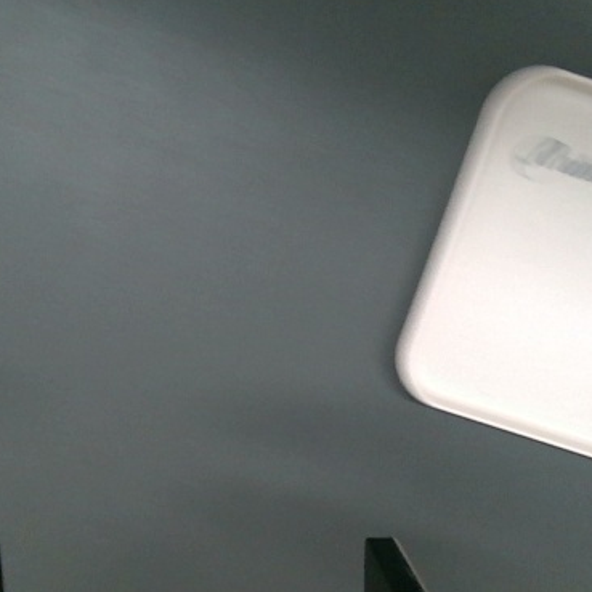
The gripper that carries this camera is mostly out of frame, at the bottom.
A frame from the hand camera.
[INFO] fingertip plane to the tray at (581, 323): 9.9 in
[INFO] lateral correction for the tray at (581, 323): right
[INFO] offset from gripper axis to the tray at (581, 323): right: 9.7 in, up: 2.2 in
